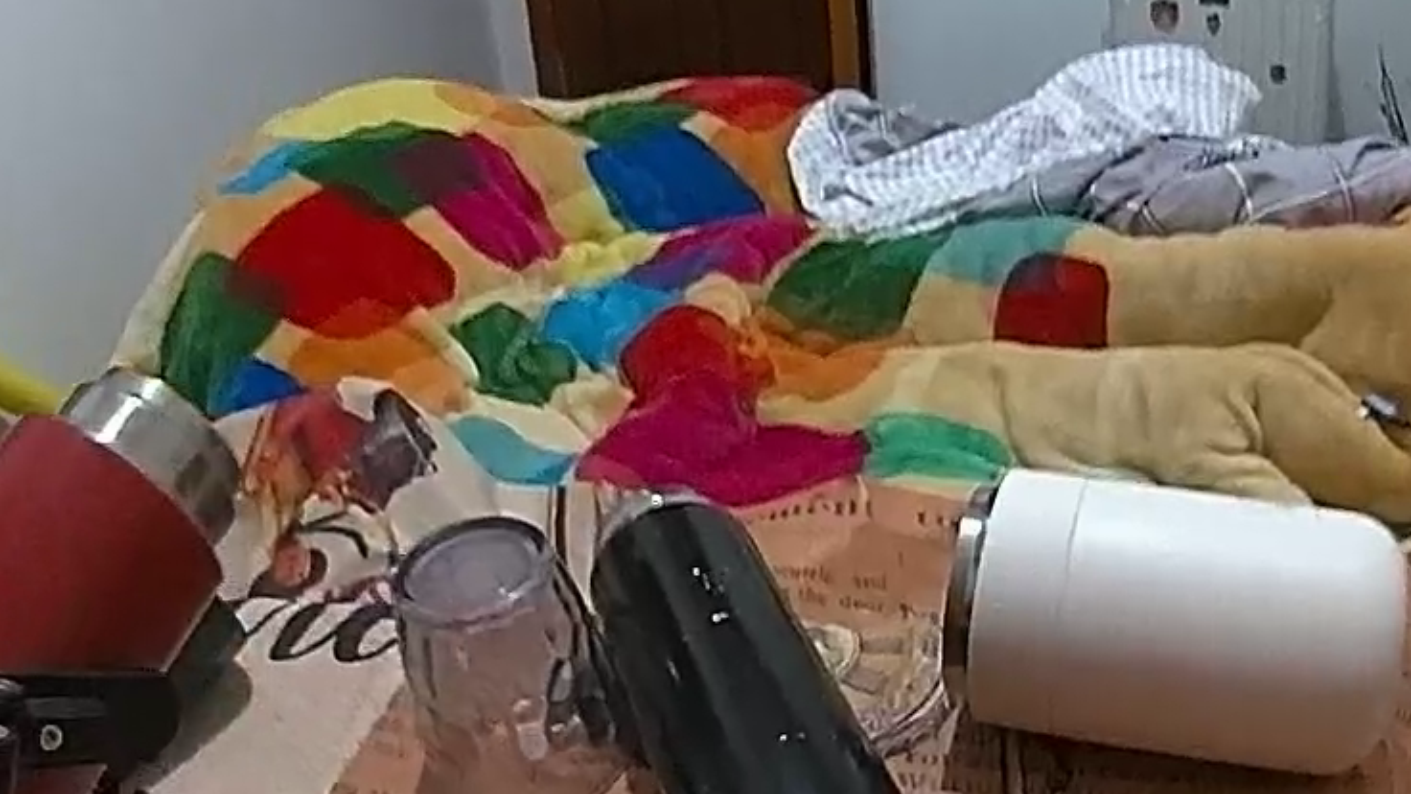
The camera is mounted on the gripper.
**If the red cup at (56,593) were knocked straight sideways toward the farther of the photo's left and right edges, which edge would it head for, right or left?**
right

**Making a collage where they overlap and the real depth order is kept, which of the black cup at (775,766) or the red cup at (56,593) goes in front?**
the red cup

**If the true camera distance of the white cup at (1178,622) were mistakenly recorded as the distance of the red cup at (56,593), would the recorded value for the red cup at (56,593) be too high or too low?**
too high

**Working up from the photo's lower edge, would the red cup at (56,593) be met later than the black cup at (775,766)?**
yes

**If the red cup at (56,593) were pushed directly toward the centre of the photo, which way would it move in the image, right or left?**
right

